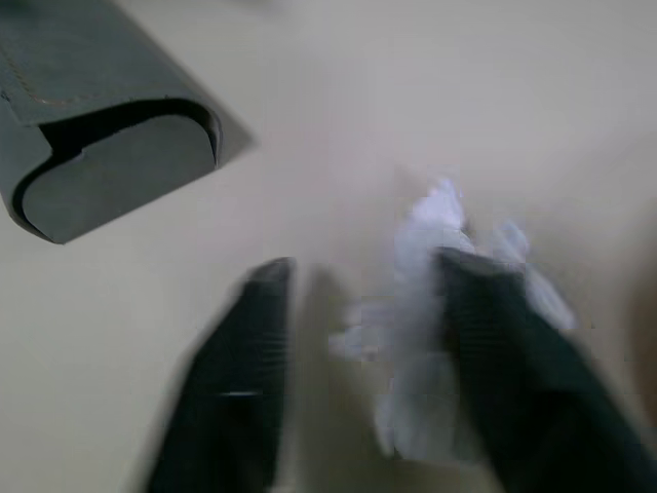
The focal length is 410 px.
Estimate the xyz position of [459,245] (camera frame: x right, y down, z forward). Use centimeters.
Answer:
(3.8, 0.0, 11.3)

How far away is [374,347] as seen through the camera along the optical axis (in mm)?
100

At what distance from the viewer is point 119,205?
13.2 centimetres

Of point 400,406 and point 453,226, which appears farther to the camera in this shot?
point 453,226

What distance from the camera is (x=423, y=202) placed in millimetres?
129

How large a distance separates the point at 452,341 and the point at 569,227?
0.07 m

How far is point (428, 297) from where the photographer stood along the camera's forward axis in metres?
0.10

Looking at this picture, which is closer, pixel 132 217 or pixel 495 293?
pixel 495 293

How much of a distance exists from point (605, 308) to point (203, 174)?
0.439 ft

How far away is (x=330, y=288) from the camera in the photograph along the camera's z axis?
0.369ft

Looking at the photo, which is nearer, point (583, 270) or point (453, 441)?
point (453, 441)

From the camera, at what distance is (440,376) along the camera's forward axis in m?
0.09

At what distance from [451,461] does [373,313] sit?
3.8 cm

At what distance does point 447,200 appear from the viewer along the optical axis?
0.422ft

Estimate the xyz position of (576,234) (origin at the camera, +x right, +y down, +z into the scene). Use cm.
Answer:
(7.9, -0.3, 12.6)

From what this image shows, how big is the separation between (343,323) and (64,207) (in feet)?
0.29

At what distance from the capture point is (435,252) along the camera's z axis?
0.11m

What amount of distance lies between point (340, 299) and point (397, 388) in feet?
0.09

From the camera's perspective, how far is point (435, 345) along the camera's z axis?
0.09 metres

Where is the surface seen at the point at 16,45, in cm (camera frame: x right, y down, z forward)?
(-9.8, -6.4, 12.8)
